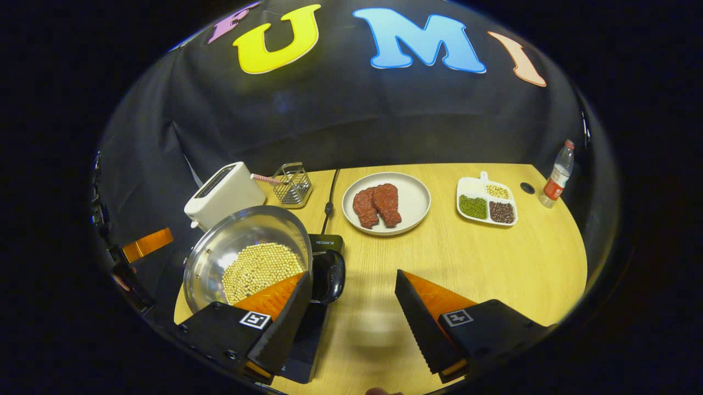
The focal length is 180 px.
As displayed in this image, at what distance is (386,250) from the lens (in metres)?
0.324

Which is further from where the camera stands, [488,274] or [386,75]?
[386,75]

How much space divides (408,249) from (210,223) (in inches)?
18.02

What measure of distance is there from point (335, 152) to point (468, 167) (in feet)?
1.451

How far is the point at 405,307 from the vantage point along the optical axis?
0.108 meters

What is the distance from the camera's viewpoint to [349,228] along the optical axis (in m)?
0.384

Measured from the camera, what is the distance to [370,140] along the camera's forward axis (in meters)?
0.506

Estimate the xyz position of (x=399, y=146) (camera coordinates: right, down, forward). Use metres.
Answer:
(0.142, -0.194, 0.506)

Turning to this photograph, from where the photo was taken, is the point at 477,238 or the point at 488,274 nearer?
the point at 488,274

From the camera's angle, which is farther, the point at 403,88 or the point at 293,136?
the point at 293,136

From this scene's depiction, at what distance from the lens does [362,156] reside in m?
0.549

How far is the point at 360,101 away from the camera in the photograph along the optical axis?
41.7 cm

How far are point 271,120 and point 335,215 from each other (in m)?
0.413

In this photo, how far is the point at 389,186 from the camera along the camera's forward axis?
16.86 inches

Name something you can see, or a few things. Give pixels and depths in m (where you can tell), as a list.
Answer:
- pot [247,258]
- induction cooktop [324,243]: 0.292 m

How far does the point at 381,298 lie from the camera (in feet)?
0.820

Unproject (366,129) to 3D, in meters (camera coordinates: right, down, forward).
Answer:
(0.041, -0.246, 0.481)

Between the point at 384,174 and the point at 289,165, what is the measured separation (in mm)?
285
